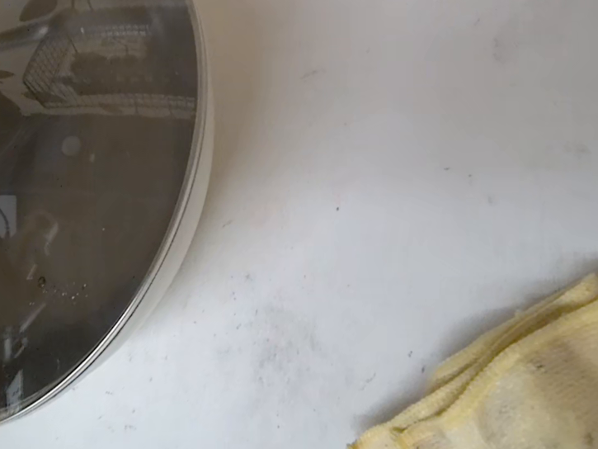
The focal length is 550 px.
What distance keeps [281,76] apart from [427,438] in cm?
21.0

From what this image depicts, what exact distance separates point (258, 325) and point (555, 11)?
0.721ft

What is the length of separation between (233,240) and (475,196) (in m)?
0.135

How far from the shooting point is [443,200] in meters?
0.307

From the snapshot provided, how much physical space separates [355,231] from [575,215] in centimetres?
10.3

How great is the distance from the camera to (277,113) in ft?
1.139

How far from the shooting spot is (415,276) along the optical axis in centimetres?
30.1

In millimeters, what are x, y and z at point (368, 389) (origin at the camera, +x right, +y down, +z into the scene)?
(33, 79, 294)

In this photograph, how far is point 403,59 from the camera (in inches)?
13.08

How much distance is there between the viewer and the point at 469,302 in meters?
0.291

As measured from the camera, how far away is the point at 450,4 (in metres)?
0.332

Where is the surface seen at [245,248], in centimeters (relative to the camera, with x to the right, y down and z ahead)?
(-3.4, 1.3, 33.3)

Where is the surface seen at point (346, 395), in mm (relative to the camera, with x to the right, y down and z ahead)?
(23, 83, 296)

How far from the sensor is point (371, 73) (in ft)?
1.100

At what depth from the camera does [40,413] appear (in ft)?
1.142

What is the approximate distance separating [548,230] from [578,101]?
0.207 ft

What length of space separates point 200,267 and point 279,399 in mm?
88

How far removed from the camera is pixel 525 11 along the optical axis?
0.319 meters
